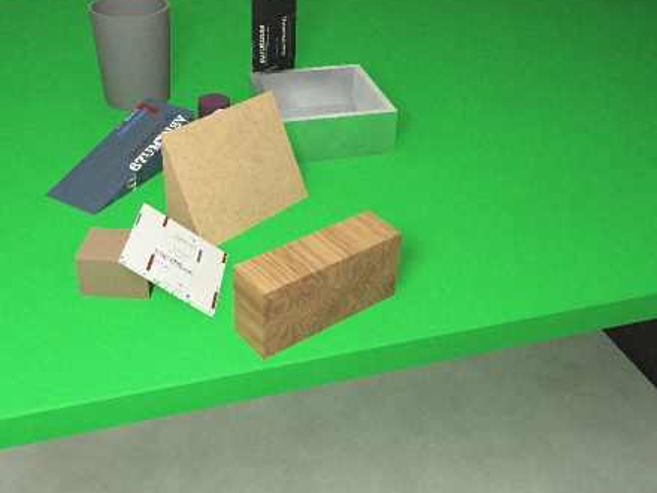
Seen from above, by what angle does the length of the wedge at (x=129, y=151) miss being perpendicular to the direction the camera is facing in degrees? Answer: Around 61°.
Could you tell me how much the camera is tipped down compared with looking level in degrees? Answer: Around 36°.
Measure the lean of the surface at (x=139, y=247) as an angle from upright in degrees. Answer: Around 55°.
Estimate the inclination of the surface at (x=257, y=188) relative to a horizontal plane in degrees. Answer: Around 62°.
